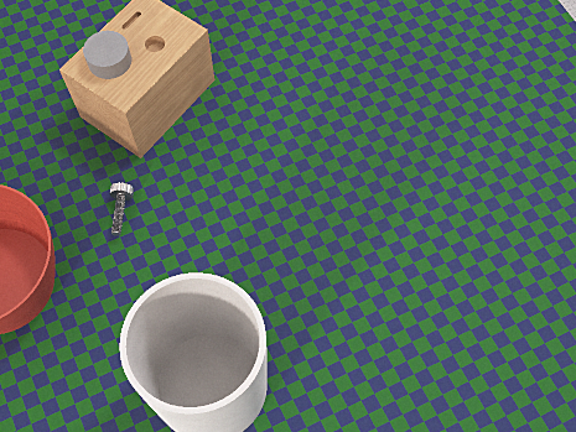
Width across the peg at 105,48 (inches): 1.4
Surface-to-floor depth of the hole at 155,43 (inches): 0.4
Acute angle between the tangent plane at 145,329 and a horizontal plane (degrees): 89
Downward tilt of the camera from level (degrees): 64
